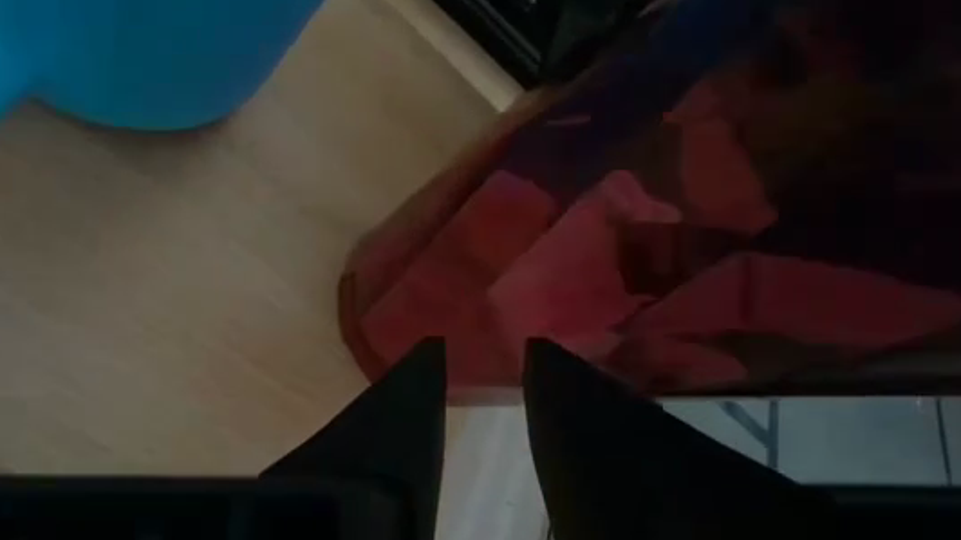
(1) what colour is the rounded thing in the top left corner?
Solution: It's bright blue.
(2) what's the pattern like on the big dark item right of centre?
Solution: It has irregular, angular reddish patches against darker areas.
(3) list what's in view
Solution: gripper fingers, blue rounded object, dark item with red patches, wood-look surface, black object at top, pale tile-like area
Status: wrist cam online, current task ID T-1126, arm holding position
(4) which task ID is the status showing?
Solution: T-1126
(5) Left or right of the claw is the point seen at x=721, y=210?
Solution: right
(6) Tell me the distance from the viewpoint to the point seen at x=721, y=210. Give it in mm.
Solution: 92 millimetres
